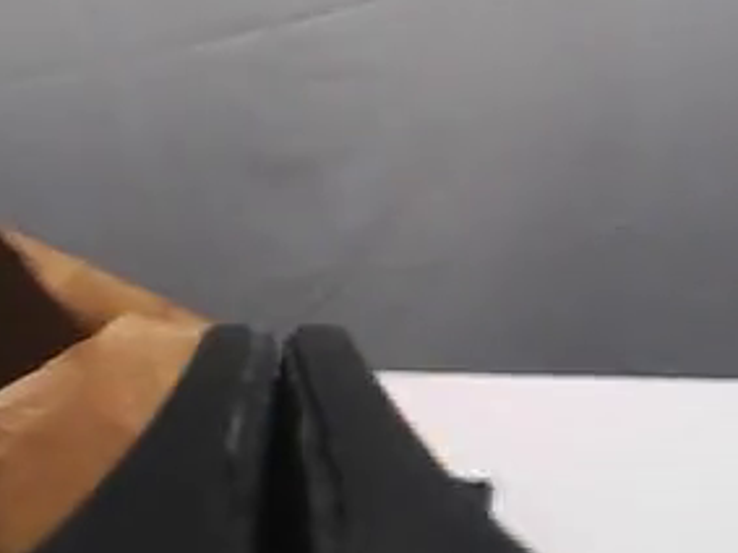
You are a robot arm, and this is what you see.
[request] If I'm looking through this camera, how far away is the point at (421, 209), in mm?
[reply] 1137 millimeters.
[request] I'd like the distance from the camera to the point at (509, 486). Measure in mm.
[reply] 691 millimeters.
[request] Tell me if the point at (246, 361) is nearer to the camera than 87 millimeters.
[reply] No.
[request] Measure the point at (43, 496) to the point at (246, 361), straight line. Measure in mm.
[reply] 241 millimeters.
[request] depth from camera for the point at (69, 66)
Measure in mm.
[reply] 1124 millimeters.
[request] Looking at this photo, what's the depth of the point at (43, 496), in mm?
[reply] 333 millimeters.
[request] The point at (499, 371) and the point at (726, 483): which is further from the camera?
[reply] The point at (499, 371).
